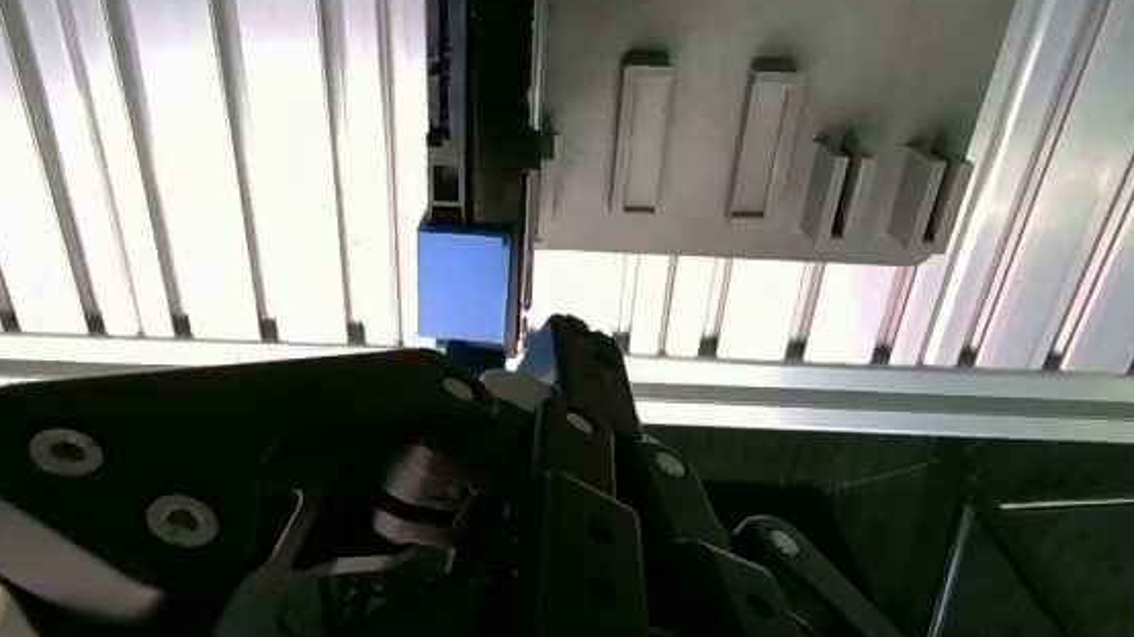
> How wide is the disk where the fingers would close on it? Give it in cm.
Around 2.0 cm across.
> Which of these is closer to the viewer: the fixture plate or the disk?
The disk is closer.
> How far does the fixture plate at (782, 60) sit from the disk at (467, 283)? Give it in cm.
18.4 cm
